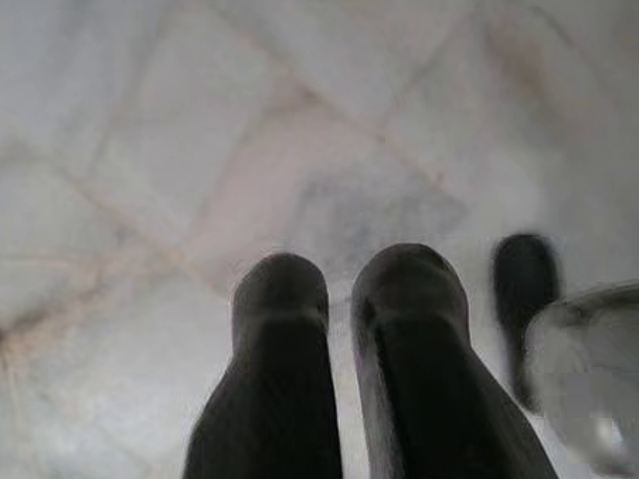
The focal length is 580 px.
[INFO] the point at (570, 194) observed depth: 587 mm.
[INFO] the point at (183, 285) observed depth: 635 mm.
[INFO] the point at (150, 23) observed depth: 621 mm.
